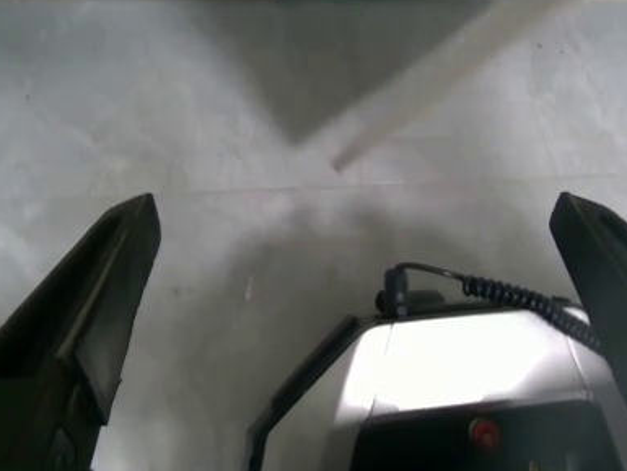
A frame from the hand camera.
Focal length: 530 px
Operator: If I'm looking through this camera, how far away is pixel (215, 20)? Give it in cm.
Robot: 73.4
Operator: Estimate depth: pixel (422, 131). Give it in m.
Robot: 0.777
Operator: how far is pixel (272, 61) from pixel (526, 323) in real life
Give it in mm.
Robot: 482
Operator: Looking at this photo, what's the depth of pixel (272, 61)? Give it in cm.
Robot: 74.6
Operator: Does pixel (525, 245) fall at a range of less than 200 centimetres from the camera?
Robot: Yes.
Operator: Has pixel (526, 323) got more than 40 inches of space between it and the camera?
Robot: No.
